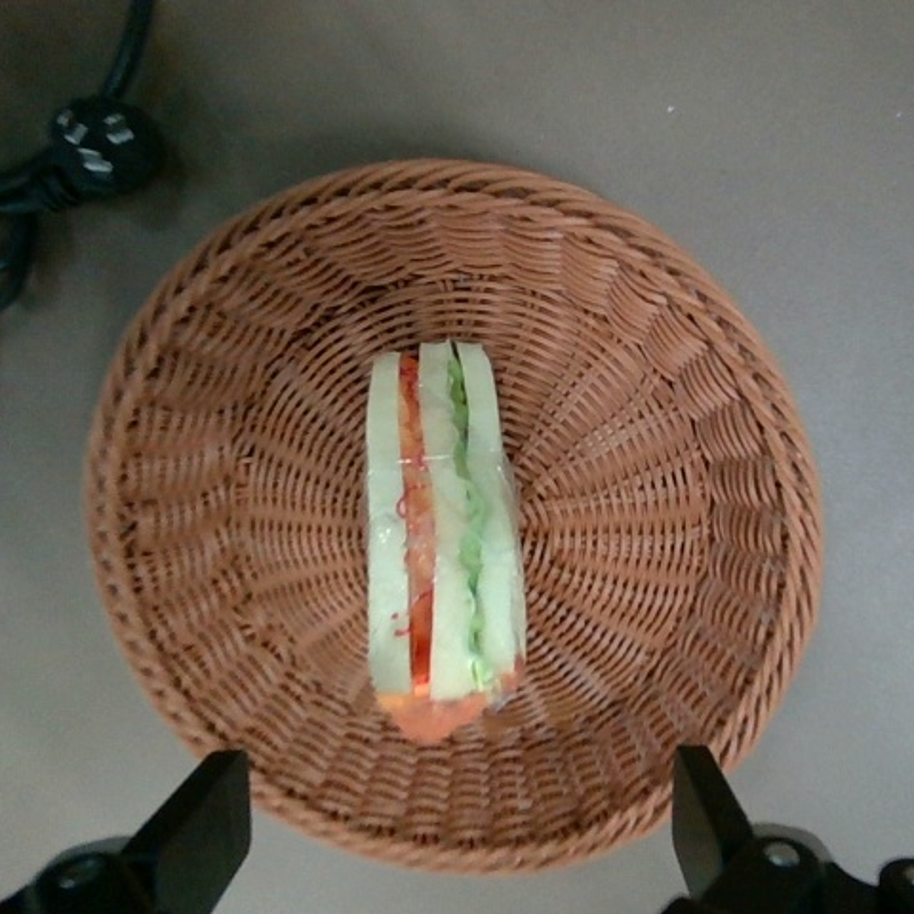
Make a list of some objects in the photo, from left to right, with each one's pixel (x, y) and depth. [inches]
- wrapped sandwich: [446, 612]; 9.8 in
- brown wicker basket: [661, 456]; 12.4 in

